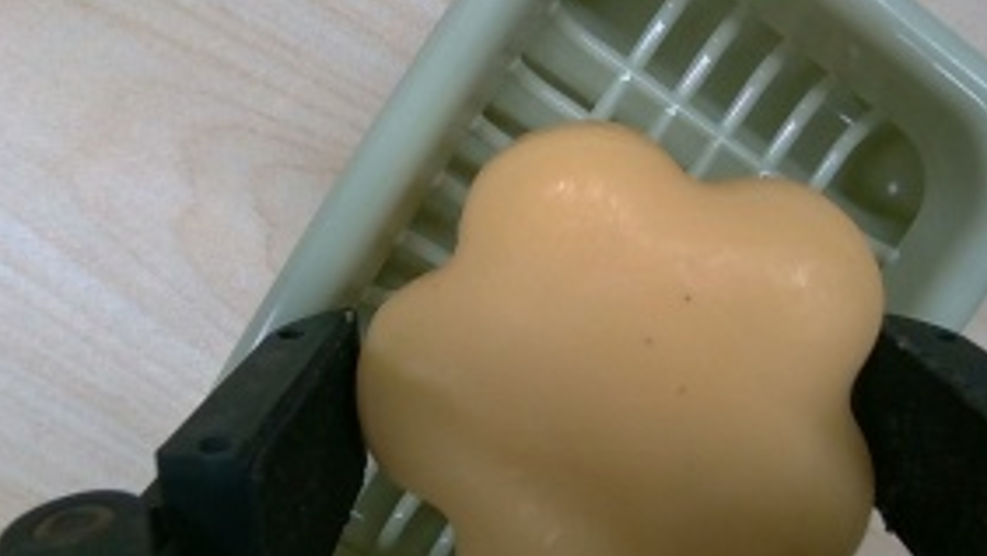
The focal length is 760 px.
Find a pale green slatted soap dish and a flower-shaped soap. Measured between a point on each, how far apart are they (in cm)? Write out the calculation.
Pale green slatted soap dish: at (684, 19), depth: about 11.8 cm
Flower-shaped soap: at (607, 375), depth: about 7.3 cm
Difference in the image plane: about 5.4 cm
Depth difference = 11.8 - 7.3 = 4.5 cm
Distance = sqrt(difference in the image plane^2 + depth difference^2) = sqrt(5.4^2 + 4.5^2) = 7.0 cm
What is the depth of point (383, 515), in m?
0.113
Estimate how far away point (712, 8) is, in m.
0.116
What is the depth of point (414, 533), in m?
0.116
